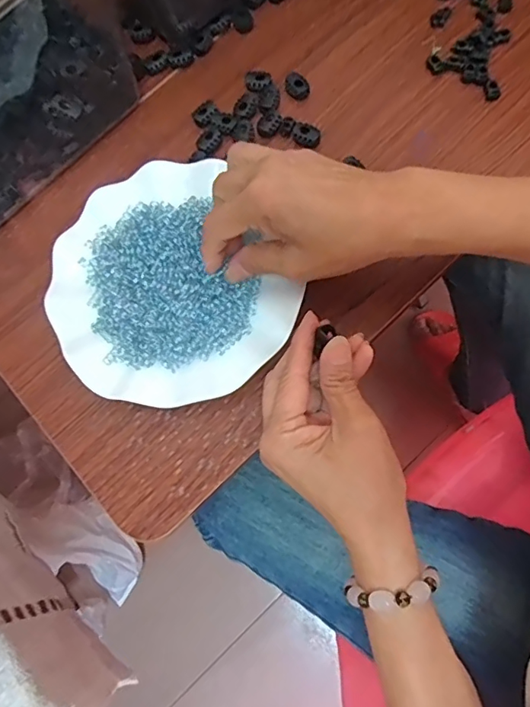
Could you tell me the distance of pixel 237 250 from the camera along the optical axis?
13.94 inches

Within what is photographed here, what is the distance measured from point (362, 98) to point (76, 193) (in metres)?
0.247

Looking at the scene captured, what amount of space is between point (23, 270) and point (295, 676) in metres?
0.732

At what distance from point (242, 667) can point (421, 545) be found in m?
0.519

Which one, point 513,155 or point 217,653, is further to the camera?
point 217,653

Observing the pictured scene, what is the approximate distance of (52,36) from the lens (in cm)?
40.8

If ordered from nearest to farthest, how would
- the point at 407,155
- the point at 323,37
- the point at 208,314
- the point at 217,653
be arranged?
the point at 208,314 → the point at 407,155 → the point at 323,37 → the point at 217,653

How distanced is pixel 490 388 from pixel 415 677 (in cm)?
47.8

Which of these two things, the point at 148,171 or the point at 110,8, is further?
the point at 110,8

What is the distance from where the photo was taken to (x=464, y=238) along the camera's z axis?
11.55 inches

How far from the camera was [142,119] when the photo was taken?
0.428 m

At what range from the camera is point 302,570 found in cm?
41.7

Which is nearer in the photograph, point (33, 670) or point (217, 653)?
point (33, 670)

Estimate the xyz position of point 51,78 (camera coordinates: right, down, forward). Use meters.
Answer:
(-0.172, -0.222, 0.411)

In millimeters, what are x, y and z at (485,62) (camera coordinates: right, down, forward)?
(173, -228, 399)

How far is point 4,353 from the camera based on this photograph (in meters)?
0.385

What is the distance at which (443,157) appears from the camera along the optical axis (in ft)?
1.292

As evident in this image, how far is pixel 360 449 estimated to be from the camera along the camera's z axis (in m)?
0.278

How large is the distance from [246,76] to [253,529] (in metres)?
0.375

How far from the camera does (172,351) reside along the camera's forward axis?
1.159ft

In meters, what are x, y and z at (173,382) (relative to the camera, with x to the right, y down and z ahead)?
(-0.063, 0.020, 0.350)

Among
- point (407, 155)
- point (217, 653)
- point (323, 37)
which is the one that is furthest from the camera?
point (217, 653)

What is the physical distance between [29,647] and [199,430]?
0.667 ft
